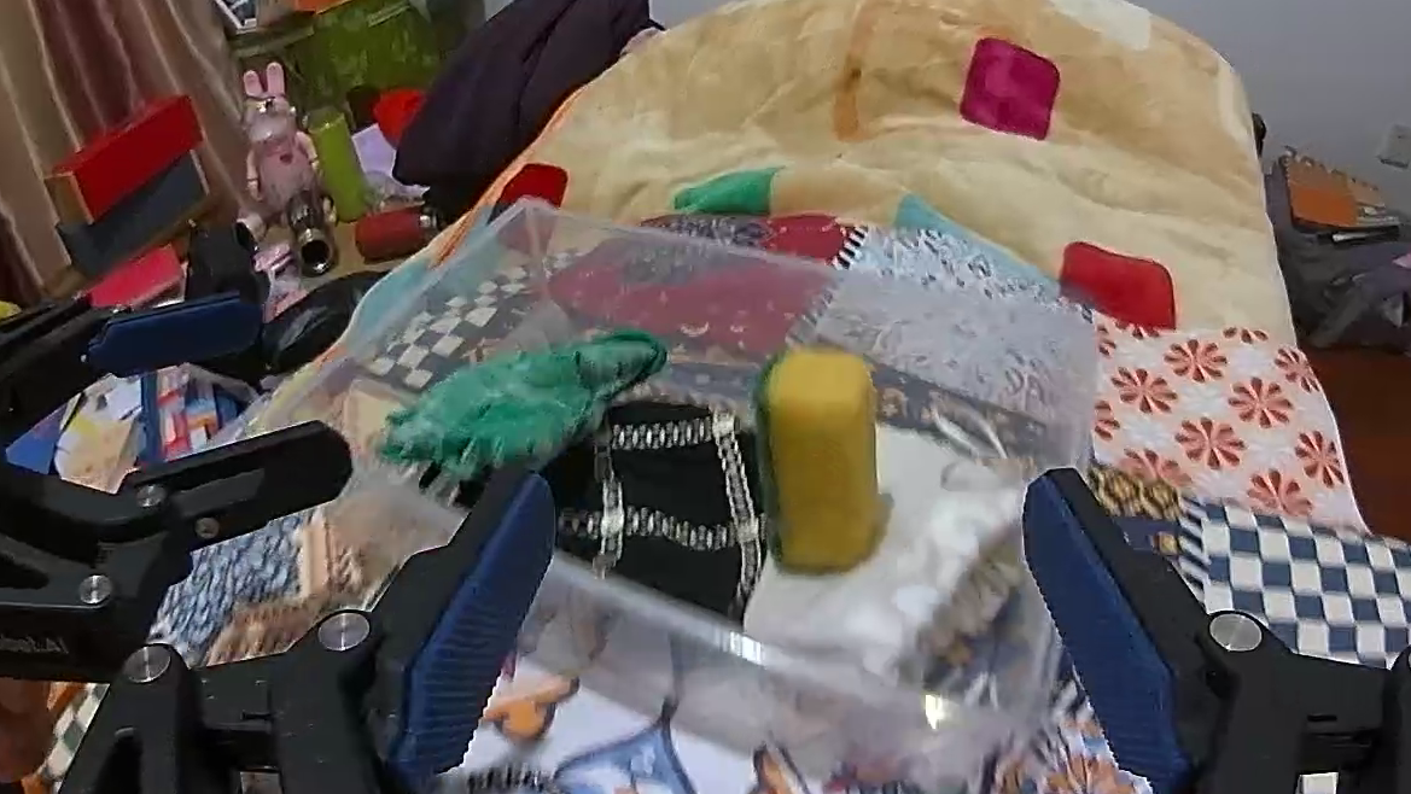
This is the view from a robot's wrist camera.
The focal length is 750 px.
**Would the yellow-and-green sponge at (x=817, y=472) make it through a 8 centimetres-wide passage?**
Yes

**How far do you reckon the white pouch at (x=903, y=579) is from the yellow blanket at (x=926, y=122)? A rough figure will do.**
They're about 51 centimetres apart.

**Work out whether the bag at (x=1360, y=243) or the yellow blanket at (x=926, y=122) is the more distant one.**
The bag is more distant.

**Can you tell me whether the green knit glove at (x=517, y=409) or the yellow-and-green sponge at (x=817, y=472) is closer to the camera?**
The yellow-and-green sponge, I think.

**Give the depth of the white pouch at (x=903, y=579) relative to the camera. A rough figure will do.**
20 centimetres from the camera.

